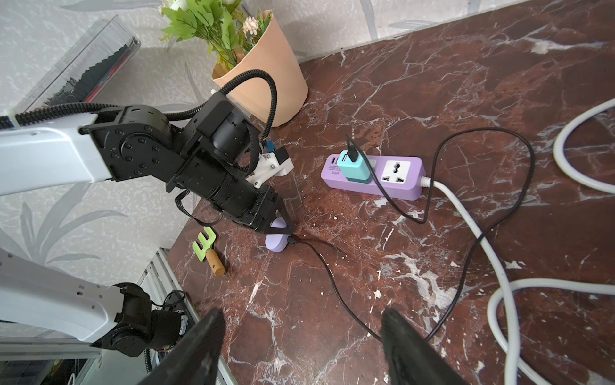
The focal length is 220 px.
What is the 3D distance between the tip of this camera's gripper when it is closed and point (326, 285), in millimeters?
248

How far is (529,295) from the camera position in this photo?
0.208m

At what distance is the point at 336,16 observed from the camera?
1.836 feet

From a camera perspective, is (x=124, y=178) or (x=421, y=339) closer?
(x=421, y=339)

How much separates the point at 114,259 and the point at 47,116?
0.568 meters

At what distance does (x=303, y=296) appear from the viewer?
0.340 meters

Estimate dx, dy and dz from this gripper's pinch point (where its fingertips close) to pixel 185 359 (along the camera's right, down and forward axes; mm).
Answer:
(-36, -3, -29)

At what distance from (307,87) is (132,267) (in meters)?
0.717

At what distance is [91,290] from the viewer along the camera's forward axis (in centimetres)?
33.6

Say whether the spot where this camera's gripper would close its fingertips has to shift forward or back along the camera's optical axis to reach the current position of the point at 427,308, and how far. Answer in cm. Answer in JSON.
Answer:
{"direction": "forward", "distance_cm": 15.2}

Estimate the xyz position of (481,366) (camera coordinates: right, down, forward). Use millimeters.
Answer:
(173, 153, 205)

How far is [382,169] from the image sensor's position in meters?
0.324

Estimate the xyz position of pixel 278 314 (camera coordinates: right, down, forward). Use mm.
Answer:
(-35, 183, 352)

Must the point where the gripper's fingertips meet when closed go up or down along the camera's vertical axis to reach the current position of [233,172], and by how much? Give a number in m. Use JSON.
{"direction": "up", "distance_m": 0.078}

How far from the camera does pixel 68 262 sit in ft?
1.837

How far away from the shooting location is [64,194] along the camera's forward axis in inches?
20.81

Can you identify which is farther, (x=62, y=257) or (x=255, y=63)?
(x=62, y=257)

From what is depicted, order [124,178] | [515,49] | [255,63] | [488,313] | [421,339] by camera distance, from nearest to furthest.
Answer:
[421,339] → [488,313] → [124,178] → [515,49] → [255,63]

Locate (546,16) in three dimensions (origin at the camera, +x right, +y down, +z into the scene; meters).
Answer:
(0.361, -0.241, 0.315)

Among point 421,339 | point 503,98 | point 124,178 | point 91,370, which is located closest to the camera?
point 421,339

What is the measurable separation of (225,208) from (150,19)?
0.581 metres

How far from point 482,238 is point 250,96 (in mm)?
489

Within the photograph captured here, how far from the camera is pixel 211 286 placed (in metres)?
0.471

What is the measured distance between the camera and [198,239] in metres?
0.586

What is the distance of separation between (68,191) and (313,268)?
63.4 cm

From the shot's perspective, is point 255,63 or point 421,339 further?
point 255,63

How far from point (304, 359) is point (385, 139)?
0.347 m
